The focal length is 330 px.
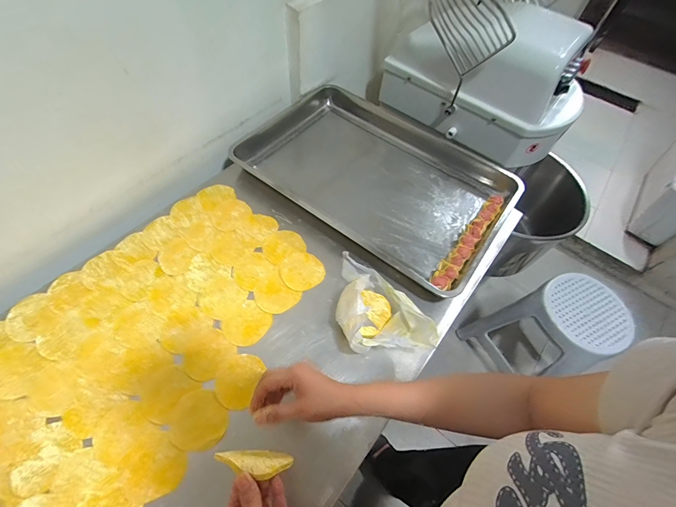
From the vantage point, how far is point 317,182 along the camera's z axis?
2.629 ft

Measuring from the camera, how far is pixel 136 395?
508mm

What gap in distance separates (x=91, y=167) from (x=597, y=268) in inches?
78.96

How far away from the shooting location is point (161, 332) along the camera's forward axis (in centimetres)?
56.1

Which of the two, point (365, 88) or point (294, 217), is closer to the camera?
point (294, 217)

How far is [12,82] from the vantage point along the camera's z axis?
0.499 metres

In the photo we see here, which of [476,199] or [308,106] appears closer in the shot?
[476,199]

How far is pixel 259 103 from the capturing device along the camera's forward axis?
0.806 m

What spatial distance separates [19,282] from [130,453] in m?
0.373

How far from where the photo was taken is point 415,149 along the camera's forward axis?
851 mm

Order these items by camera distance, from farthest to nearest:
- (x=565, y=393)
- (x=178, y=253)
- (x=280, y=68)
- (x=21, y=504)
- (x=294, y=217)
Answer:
(x=280, y=68)
(x=294, y=217)
(x=178, y=253)
(x=21, y=504)
(x=565, y=393)

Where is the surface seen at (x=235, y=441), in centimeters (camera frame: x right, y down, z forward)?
(-15.1, 27.7, 48.3)

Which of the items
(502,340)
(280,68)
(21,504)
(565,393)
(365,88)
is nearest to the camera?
(565,393)

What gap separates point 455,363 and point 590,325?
1.878ft

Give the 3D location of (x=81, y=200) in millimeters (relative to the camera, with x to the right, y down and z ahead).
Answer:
(-484, -101, 619)

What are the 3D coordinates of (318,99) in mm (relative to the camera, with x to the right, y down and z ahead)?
(-56, -438, 929)

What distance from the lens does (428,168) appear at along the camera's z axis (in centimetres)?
83.0

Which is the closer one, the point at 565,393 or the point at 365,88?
the point at 565,393

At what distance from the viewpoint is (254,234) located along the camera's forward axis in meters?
0.680

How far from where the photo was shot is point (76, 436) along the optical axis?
47.2cm

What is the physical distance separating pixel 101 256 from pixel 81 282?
5.9 cm

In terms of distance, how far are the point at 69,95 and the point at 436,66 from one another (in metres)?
0.815

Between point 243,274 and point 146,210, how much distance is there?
285 millimetres
